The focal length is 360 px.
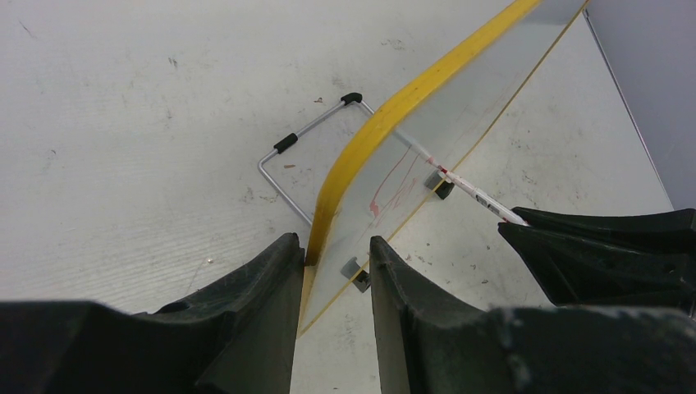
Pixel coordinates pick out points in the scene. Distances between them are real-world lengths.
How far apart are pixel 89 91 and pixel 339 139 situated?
24.3 cm

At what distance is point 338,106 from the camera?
1.367 ft

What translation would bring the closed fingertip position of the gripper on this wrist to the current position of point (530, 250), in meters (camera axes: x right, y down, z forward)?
(0.160, 0.024, 0.146)

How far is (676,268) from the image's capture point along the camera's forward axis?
0.727 ft

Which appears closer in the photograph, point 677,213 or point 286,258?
point 286,258

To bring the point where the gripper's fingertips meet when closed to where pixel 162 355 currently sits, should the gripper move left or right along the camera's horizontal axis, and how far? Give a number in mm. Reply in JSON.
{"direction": "left", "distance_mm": 19}

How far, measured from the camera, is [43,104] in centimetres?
30.0

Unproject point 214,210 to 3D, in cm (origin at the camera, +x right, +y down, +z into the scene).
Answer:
(-12.3, 0.8, 33.3)

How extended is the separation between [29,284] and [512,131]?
58.9cm

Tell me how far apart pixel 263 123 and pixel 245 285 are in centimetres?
31.2

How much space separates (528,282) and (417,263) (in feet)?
0.583

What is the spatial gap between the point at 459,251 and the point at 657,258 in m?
0.218

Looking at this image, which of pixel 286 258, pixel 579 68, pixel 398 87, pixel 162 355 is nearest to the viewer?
pixel 162 355

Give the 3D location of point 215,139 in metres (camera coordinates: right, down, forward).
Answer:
(-0.129, -0.062, 0.351)

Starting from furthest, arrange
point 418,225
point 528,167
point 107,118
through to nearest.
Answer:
point 528,167 → point 418,225 → point 107,118

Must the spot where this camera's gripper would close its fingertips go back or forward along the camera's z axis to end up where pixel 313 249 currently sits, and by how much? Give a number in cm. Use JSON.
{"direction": "back", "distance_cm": 2.7}

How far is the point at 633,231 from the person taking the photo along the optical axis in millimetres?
256

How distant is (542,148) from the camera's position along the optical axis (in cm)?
55.7

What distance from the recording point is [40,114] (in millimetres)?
297

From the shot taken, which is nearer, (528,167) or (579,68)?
(528,167)

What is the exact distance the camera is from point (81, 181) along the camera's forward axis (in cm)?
29.6

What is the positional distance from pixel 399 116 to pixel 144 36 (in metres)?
0.367

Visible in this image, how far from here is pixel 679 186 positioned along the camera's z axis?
707mm

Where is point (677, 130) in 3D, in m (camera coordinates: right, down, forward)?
(0.655, -0.141, 0.694)

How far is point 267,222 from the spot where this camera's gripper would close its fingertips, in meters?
0.213

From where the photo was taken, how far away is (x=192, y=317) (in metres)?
0.061

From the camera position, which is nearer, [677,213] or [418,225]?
[677,213]
